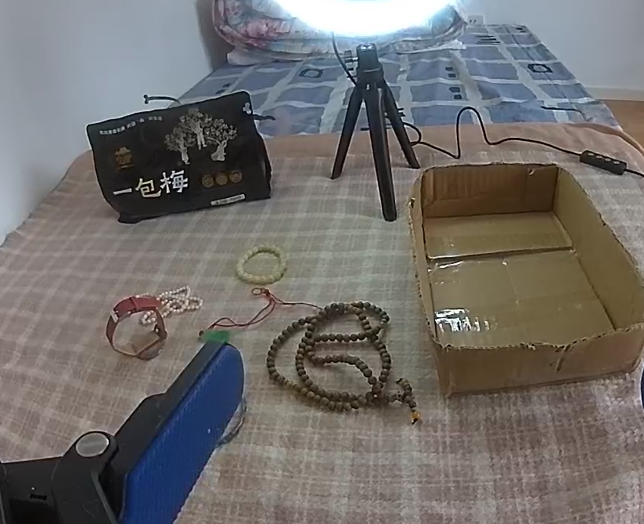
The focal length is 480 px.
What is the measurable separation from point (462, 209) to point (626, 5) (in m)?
1.595

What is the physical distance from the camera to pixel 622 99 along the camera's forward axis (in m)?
1.608

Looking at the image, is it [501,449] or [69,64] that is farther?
[69,64]

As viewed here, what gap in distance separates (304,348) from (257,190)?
282 mm

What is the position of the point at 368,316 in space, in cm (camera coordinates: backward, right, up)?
(-43.4, 4.2, -5.0)

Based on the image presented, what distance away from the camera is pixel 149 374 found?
416 mm

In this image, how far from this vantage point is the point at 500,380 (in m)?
0.321

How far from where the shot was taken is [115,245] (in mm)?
595

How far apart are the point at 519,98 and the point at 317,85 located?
461 mm

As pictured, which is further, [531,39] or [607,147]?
[531,39]

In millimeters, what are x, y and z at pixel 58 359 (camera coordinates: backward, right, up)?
(-440, -279, -106)

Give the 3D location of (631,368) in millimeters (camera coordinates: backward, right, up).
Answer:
(-313, 235, -91)

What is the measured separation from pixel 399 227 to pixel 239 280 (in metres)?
0.188

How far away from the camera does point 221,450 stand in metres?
0.346

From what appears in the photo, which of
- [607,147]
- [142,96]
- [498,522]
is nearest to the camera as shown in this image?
[498,522]

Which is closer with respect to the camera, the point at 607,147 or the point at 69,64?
the point at 607,147

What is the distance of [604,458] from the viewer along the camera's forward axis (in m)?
0.270

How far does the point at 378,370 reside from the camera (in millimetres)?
383

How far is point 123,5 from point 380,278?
0.865m

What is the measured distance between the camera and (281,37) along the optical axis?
1255mm

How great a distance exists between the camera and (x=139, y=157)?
23.53 inches

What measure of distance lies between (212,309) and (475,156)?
0.425m

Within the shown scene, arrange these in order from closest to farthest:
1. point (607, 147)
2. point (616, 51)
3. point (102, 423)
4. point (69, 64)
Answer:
point (102, 423) < point (607, 147) < point (69, 64) < point (616, 51)
